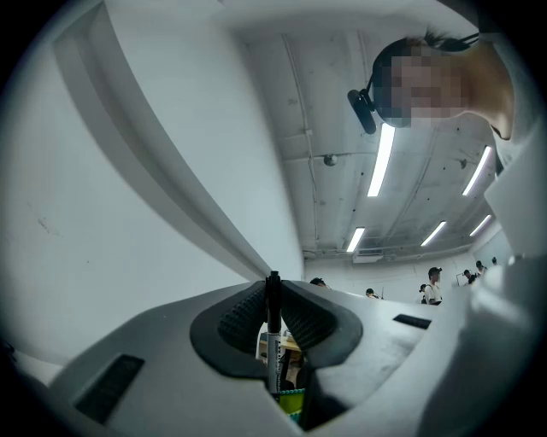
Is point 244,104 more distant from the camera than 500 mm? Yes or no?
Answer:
Yes.
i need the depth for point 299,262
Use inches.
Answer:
Around 131.1 in.
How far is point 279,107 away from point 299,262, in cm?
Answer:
Around 334.3 cm.
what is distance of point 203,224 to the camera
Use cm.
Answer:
Around 64.9 cm.
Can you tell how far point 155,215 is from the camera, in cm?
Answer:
Around 40.1 cm.
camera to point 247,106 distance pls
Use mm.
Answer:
Around 843 mm.
